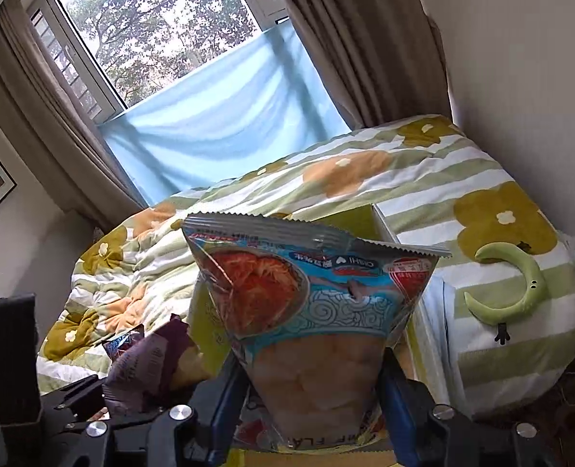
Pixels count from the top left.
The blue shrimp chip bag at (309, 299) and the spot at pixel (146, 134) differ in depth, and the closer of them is the blue shrimp chip bag at (309, 299).
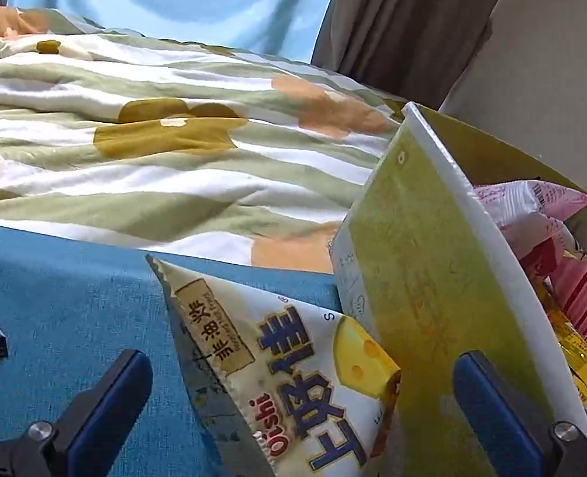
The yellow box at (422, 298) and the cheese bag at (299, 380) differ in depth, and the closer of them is the cheese bag.
